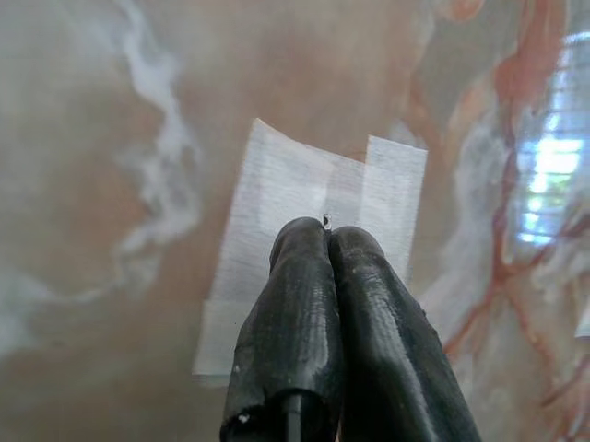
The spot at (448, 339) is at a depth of 184mm.
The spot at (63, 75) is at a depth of 90mm.
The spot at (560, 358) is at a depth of 254mm.
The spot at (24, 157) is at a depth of 89mm.
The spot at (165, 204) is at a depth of 107mm.
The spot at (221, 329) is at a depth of 120mm.
